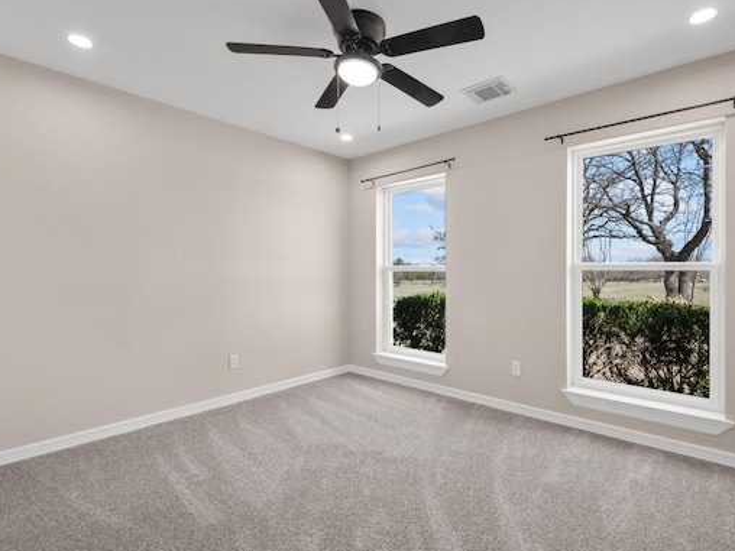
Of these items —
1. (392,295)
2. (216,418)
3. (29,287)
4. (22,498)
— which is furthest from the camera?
(392,295)

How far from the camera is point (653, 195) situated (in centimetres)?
302

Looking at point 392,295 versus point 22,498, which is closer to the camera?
point 22,498

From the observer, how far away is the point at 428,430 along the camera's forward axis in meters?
3.22

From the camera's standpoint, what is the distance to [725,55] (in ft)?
8.38

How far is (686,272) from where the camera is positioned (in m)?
2.86

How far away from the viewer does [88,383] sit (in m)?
3.19

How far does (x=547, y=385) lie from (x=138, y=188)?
3.63 metres

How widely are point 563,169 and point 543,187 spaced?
0.20 metres

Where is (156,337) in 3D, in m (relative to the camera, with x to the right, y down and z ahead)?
(-1.69, 0.51, 3.52)

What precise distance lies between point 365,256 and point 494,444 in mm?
2618

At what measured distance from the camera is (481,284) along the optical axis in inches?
151

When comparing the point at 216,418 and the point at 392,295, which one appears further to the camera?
the point at 392,295

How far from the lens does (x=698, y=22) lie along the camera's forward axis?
227 centimetres

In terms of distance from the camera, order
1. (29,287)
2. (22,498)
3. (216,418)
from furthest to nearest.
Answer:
(216,418) > (29,287) > (22,498)

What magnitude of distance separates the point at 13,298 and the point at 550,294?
3.82 m

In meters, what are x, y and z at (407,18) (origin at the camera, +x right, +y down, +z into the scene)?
(0.23, -1.42, 2.33)

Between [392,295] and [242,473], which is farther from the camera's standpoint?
[392,295]

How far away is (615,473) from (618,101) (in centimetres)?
257

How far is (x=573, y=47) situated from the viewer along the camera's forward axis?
2.56 metres

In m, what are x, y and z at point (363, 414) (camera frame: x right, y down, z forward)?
(-0.02, 1.19, 3.60)

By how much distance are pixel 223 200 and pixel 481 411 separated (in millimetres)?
2975

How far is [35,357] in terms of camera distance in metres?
2.97
